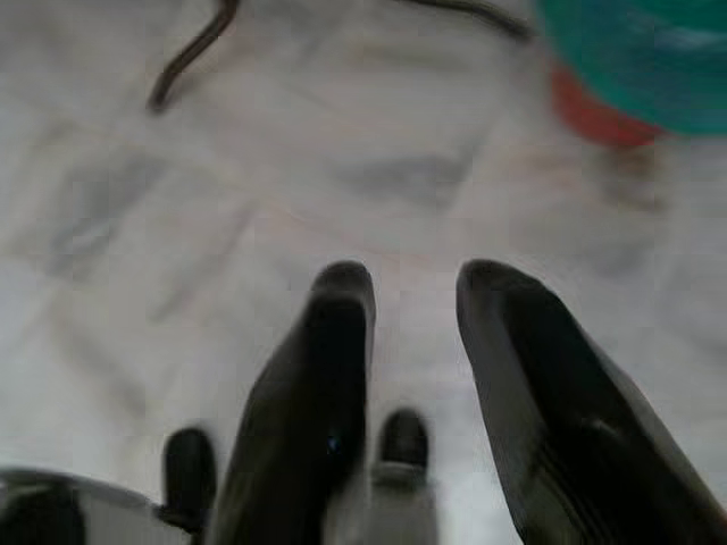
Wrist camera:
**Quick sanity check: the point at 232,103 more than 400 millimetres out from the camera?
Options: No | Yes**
Yes

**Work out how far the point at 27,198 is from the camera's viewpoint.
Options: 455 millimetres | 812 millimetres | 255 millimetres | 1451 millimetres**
812 millimetres

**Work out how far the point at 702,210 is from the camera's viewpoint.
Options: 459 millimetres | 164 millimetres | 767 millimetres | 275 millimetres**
767 millimetres

